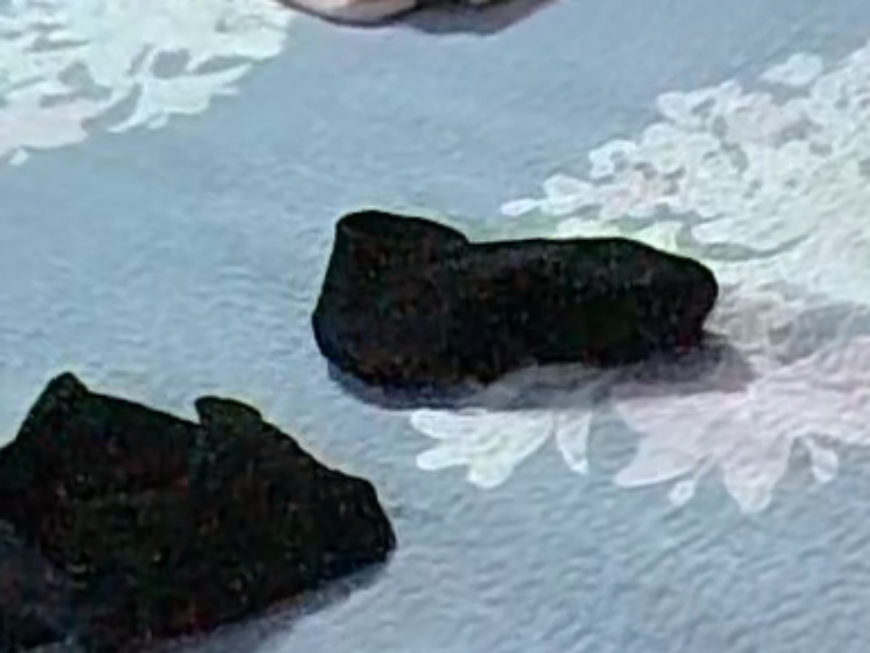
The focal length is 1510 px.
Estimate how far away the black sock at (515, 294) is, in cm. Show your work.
Edge pixels: (320, 294), (705, 337)
Actual size: about 15.8 cm
Apparent size = sqrt((705 - 320)^2 + (337 - 294)^2) = 387 px
Distance = focal length * actual size / apparent size = 1510 * 15.8 / 387 = 61.6 cm
